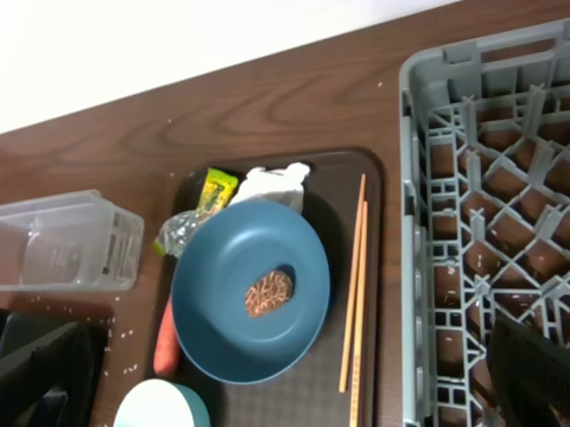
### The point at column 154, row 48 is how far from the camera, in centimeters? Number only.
59.4

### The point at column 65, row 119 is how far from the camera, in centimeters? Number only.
79.4

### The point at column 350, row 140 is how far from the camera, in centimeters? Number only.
48.3

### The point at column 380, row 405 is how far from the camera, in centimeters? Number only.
37.8

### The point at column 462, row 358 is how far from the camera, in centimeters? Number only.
35.5

